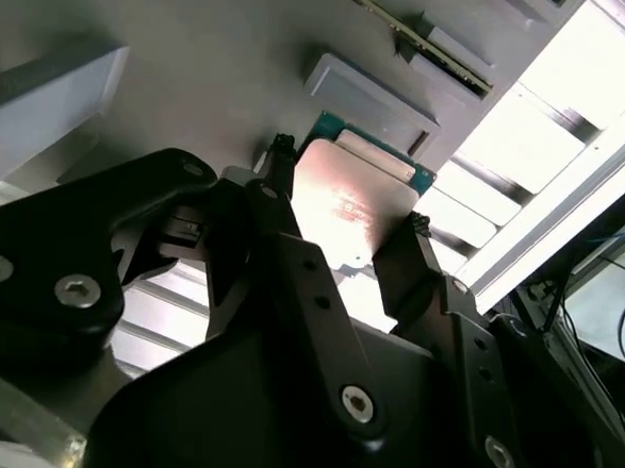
Prompt: The cpu at column 346, row 199 is how far from the grey tray at column 217, row 59?
Response: Roughly 0.083 meters.

Prompt: I need to know: is pixel column 186, row 227 over 0.058 meters from the camera? Answer yes or no.
Response: Yes.

Prompt: Determine whether the cpu at column 346, row 199 is positioned farther from the camera than the grey tray at column 217, row 59. Answer yes or no.
Response: No.

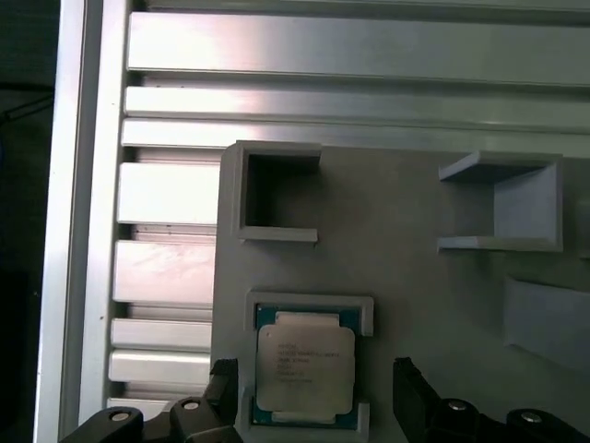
Prompt: The grey tray at column 415, row 248 is how far from the cpu at column 305, row 360?
Response: Roughly 0.074 meters.

Prompt: I need to know: is the grey tray at column 415, row 248 over 0.1 meters from the camera? Answer yes or no.
Response: Yes.

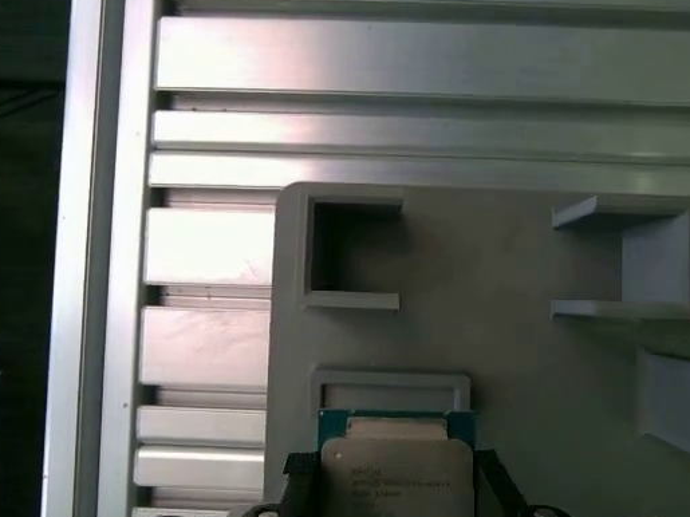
Prompt: Pixel column 102, row 134 is how far from the cpu at column 397, row 501?
Response: Roughly 0.181 meters.

Prompt: I need to know: is pixel column 599, row 328 over 0.14 meters from the camera? Answer yes or no.
Response: Yes.

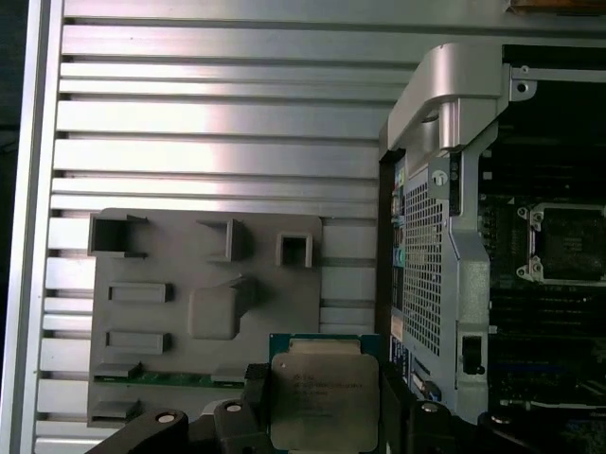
Prompt: The cpu at column 321, row 401 is how far from pixel column 115, row 151?
Response: Roughly 0.335 meters.

Prompt: I need to know: is the cpu at column 321, row 401 over 0.2 meters from the camera? Answer yes or no.
Response: No.

